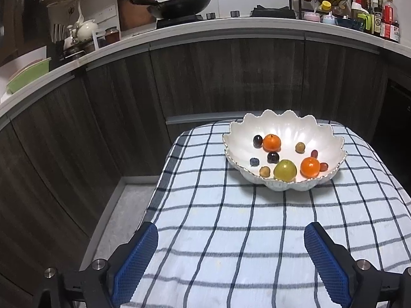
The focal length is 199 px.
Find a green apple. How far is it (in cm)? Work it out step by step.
Position in the image: (284, 170)
Endpoints: (275, 166), (296, 174)
Apparent size = √((296 − 275)² + (174 − 166)²) = 22 px
Actual size ≈ 4.5 cm
Distance from the camera = focal length × actual size ÷ apparent size = 199 × 4.5 ÷ 22 = 40.7 cm
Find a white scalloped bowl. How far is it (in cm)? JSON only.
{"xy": [297, 131], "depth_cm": 51.9}
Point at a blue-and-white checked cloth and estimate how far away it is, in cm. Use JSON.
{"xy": [249, 240], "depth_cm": 31.7}
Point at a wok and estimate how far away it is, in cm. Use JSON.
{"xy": [181, 5], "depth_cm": 64.3}
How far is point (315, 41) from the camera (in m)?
0.576
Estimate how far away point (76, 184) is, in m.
0.663
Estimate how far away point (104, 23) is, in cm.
87.1
